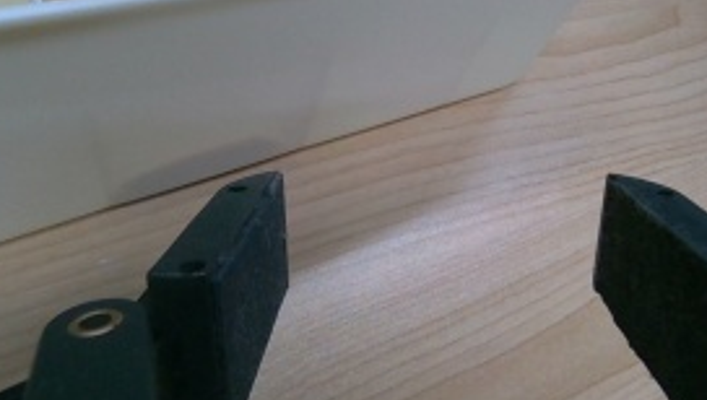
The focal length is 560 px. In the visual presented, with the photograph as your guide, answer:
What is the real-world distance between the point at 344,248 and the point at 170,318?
0.100m

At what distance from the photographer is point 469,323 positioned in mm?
166

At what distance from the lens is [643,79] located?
24.7cm

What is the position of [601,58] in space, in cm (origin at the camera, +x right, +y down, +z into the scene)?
(11.3, -6.5, 24.7)

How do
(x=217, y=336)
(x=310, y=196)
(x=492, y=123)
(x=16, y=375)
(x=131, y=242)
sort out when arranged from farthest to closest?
(x=492, y=123) → (x=310, y=196) → (x=131, y=242) → (x=16, y=375) → (x=217, y=336)

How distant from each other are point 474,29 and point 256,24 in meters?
0.075

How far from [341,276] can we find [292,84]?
5.7cm

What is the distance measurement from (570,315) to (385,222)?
6.5 centimetres

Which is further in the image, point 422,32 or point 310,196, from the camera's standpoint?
point 310,196

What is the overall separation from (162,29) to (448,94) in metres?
0.114

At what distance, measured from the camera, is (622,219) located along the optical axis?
0.296ft

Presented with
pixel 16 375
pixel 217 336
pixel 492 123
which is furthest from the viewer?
pixel 492 123

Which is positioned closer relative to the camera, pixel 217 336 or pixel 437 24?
pixel 217 336

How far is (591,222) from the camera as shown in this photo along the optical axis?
0.645ft

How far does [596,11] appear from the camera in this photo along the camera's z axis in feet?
0.872

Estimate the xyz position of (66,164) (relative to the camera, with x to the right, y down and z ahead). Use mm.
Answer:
(-64, -8, 128)

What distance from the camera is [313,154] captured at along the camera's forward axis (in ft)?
0.604

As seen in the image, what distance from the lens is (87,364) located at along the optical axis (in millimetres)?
62

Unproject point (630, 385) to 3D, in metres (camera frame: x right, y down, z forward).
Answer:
(0.084, 0.056, 0.167)

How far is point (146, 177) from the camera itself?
150 mm

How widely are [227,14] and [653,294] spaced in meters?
0.090

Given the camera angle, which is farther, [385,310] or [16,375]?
[385,310]

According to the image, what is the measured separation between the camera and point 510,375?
0.160 m
